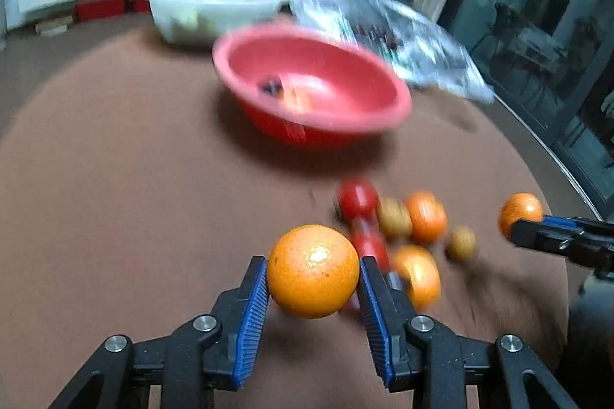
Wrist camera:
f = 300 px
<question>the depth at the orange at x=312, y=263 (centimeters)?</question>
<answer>10.2 centimeters</answer>
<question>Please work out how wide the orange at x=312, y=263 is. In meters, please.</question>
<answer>0.034 meters</answer>
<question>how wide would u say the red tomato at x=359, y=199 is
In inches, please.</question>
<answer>1.2 inches</answer>
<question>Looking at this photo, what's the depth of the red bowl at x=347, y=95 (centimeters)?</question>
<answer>34.5 centimeters</answer>
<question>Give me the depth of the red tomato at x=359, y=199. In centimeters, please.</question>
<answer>21.7 centimeters</answer>
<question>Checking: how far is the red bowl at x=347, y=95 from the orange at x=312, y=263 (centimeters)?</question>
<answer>28.1 centimeters</answer>
